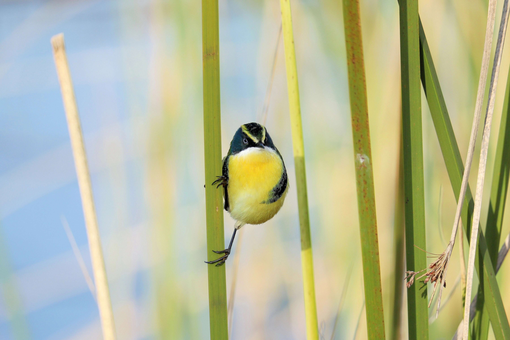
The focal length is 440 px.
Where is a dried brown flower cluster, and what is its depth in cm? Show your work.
Position in the image: (432, 271)
Edge pixels: (408, 287), (451, 247)
Span in the image = sqrt((451 - 408)**2 + (287 - 247)**2) = 59 px
Actual span ~ 3.1 cm
Distance = focal length * actual span / span in the image = 440 * 3.1 / 59 = 23.1 cm
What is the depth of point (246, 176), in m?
0.291
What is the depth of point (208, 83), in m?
0.227
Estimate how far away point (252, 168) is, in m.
0.292
